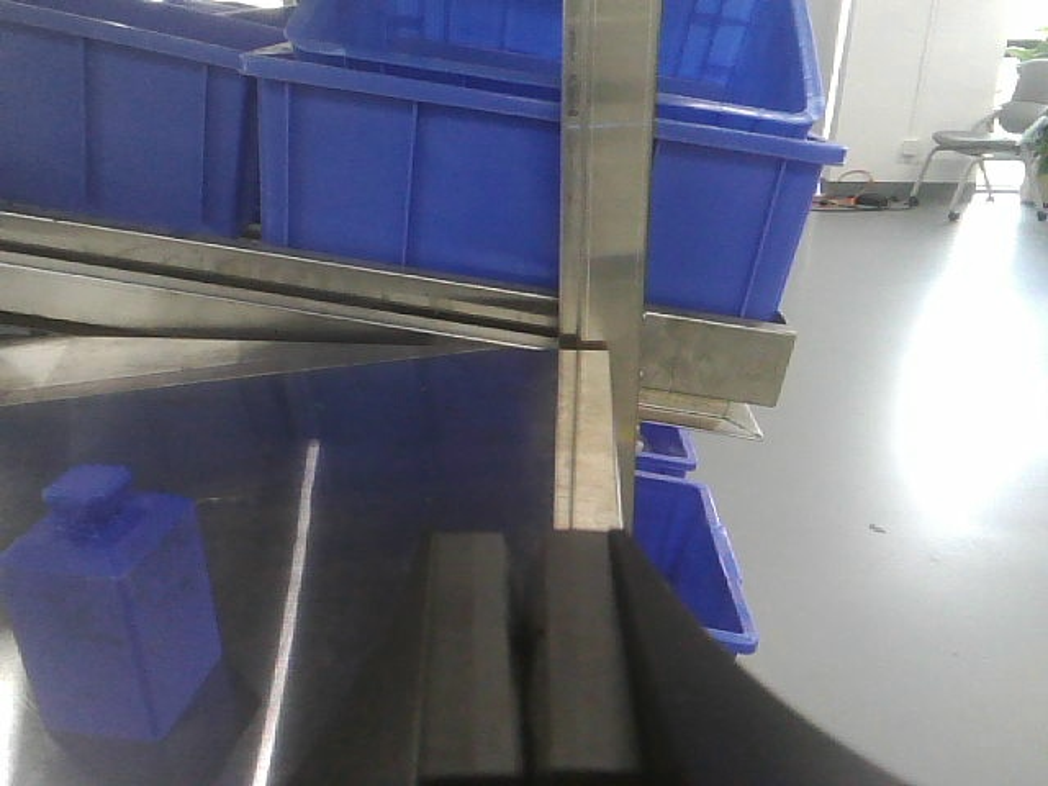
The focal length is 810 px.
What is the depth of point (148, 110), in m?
0.698
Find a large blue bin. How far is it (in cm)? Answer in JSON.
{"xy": [128, 102], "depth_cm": 69.4}
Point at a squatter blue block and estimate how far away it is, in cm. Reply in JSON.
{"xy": [107, 585], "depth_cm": 25.2}
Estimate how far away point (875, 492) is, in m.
1.764
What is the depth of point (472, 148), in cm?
64.9
